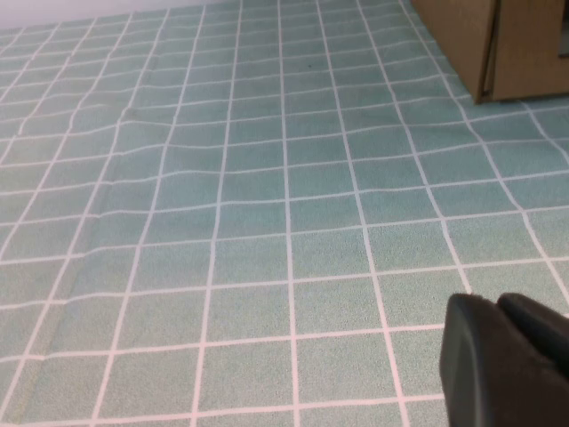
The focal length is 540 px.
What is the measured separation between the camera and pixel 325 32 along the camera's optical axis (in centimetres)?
57.5

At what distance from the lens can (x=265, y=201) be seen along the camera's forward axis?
1.185 feet

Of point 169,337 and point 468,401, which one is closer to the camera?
point 468,401

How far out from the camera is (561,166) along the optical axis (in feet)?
1.175

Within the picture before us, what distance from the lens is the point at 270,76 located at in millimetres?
507

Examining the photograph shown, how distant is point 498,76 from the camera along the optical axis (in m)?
0.404

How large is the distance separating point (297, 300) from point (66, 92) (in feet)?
1.169

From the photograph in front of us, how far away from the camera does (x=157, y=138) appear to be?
438 millimetres

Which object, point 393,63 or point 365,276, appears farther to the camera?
point 393,63

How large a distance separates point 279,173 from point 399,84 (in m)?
0.159

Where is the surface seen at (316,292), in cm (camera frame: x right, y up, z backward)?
(2.0, -3.9, -29.5)

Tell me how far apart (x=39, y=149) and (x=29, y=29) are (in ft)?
1.025

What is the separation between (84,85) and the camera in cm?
52.9

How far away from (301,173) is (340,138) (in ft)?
0.172

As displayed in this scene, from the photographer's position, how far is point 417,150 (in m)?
0.389

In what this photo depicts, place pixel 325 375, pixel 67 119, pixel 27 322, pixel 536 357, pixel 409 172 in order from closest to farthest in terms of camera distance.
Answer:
pixel 536 357 → pixel 325 375 → pixel 27 322 → pixel 409 172 → pixel 67 119

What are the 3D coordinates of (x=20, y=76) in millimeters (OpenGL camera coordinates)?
(-269, 151, -565)

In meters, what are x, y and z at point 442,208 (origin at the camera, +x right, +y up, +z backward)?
(0.102, 0.008, -0.337)

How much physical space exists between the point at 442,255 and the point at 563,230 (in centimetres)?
7.2

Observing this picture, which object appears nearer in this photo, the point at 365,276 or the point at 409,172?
the point at 365,276

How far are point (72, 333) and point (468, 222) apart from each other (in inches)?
9.25

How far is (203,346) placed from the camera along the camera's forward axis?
27.4 cm

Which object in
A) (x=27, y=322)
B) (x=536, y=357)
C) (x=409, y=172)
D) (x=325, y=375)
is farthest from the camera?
(x=409, y=172)
